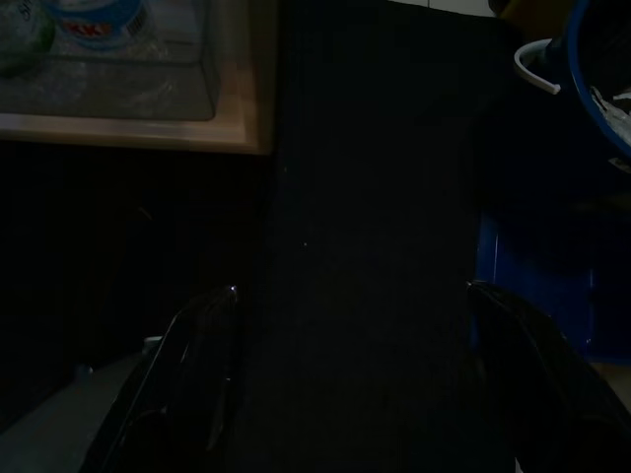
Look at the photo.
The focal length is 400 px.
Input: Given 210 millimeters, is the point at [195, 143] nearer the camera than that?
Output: no
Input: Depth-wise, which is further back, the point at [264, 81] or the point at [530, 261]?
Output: the point at [530, 261]
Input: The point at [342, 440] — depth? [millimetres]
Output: about 456 millimeters
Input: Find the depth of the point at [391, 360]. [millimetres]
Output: about 477 millimeters
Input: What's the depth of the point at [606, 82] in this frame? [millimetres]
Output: about 444 millimeters
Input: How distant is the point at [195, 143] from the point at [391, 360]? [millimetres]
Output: about 343 millimeters
